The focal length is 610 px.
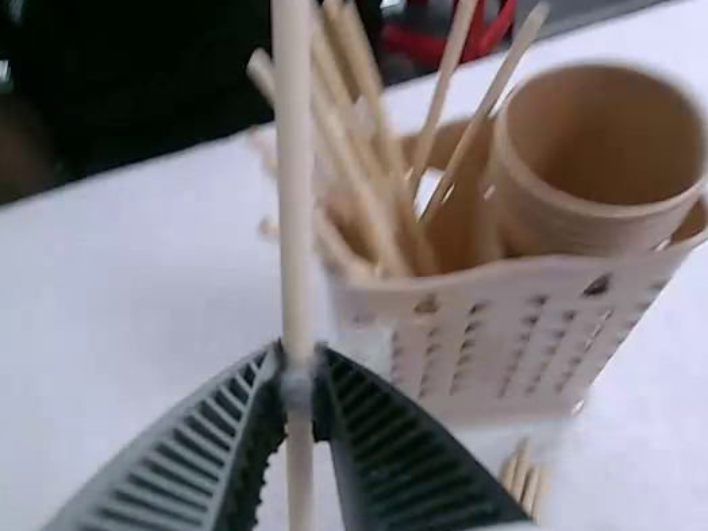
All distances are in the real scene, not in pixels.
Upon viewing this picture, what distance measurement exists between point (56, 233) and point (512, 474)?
34.2 cm

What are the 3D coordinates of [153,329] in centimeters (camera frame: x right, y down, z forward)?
(-12.8, 4.1, 38.6)

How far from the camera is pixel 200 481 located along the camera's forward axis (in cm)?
9.0

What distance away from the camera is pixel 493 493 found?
0.090m

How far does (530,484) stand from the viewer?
32.0 cm

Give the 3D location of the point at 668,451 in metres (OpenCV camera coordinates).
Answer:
(0.166, 0.098, 0.335)

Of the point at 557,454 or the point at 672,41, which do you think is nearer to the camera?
the point at 557,454

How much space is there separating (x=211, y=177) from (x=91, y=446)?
0.198m

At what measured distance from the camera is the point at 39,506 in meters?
0.339

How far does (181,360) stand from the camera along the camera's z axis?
0.373m

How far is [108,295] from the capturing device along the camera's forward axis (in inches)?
15.81

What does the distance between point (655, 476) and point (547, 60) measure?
1.014 ft

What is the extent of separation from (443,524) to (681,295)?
34.6 centimetres

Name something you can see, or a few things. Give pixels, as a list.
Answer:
- basket (500, 326)

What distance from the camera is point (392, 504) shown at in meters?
0.090

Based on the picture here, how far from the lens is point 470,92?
467 millimetres

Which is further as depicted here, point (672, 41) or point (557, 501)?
point (672, 41)
